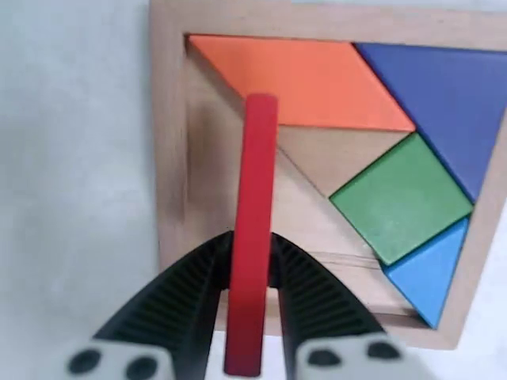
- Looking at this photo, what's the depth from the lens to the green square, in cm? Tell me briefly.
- The depth is 12.1 cm.
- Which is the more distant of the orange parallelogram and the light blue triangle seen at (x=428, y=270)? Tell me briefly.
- The light blue triangle, it's more distant.
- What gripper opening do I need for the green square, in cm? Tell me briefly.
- Just about 3.5 cm.
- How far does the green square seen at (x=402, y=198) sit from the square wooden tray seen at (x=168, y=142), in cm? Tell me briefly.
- Roughly 8.2 cm in a straight line.
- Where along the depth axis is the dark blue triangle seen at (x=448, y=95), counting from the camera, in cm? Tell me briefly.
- That's 10.9 cm.
